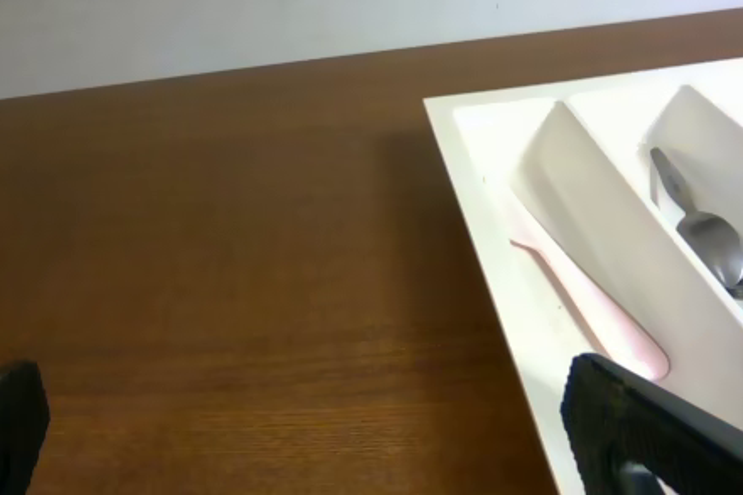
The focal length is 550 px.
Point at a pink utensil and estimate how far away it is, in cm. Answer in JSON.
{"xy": [623, 340], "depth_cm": 27.1}
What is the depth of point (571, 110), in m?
0.367
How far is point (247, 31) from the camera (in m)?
0.596
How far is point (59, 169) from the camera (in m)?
0.495
